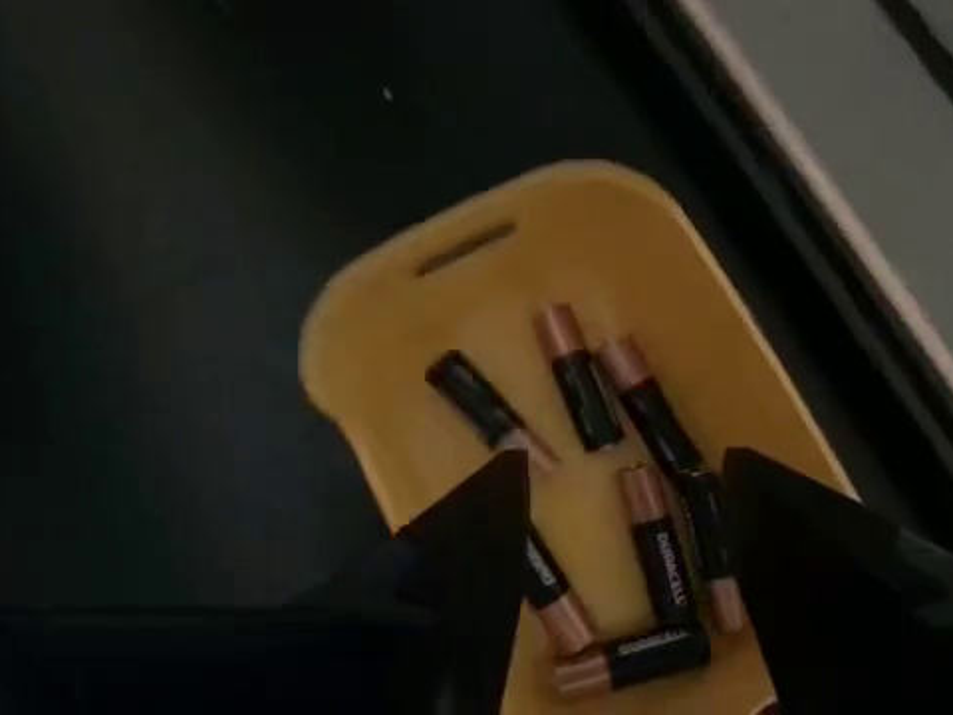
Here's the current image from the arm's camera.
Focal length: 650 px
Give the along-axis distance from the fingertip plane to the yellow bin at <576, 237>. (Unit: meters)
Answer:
0.096 meters.
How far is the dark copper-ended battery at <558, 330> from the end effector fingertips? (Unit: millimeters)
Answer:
105 millimeters.
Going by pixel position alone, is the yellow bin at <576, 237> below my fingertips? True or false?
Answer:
False.
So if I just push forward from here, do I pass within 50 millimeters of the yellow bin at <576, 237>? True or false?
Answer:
True.
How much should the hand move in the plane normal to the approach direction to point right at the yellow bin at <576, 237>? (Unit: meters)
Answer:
Left 0.005 meters, up 0.023 meters.
